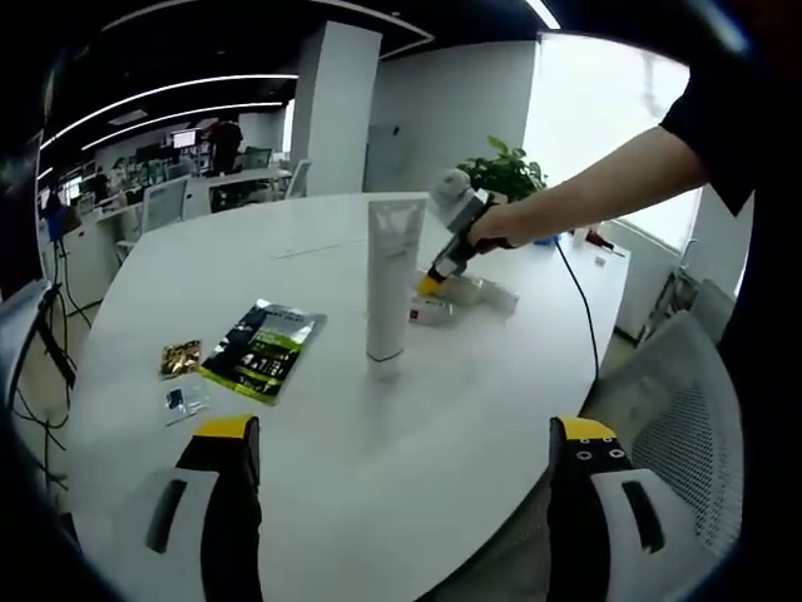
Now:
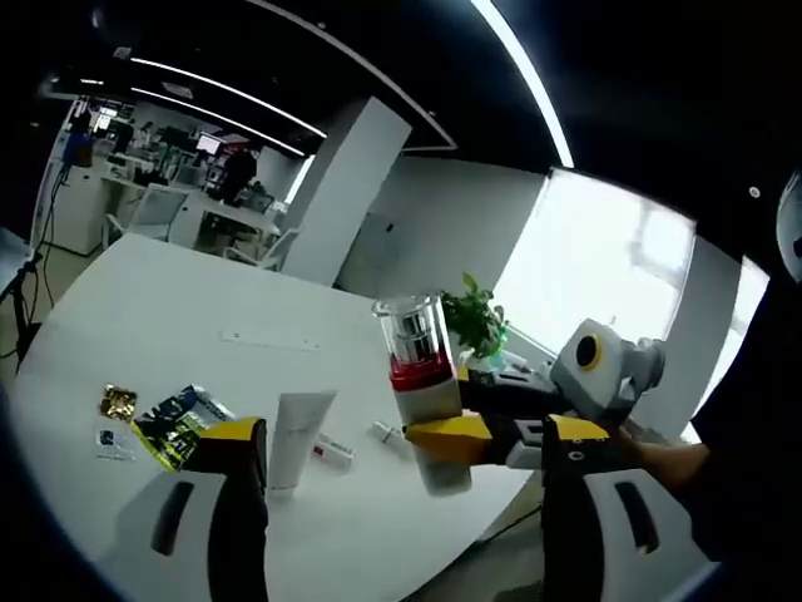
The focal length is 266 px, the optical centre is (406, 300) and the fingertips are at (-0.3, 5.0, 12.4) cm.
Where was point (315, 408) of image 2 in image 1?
[411, 219]
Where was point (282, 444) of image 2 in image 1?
[381, 284]
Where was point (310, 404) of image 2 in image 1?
[404, 212]
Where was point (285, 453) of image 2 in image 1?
[384, 298]
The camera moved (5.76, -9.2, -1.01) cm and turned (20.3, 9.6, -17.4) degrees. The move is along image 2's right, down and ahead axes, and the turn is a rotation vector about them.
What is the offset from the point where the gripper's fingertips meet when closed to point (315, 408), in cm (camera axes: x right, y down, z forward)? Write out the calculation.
Match in image 1: (411, 219)
Lens distortion: too large to triangulate
Estimated depth ≈ 22.1 cm
Right of the camera ≈ -8.4 cm
Down from the camera ≈ 10.0 cm
Offset = (right, down, depth) - fingertips = (-8.4, 10.0, 22.1) - (-0.3, 5.0, 12.4) = (-8.1, 5.0, 9.7) cm
If I closed now, would that point be between the fingertips? no
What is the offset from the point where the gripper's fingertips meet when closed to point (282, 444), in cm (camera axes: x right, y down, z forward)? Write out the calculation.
Match in image 1: (381, 284)
Lens distortion: too large to triangulate
Estimated depth ≈ 21.3 cm
Right of the camera ≈ -12.2 cm
Down from the camera ≈ 14.2 cm
Offset = (right, down, depth) - fingertips = (-12.2, 14.2, 21.3) - (-0.3, 5.0, 12.4) = (-11.9, 9.2, 8.9) cm
If I closed now, would that point be between the fingertips? no
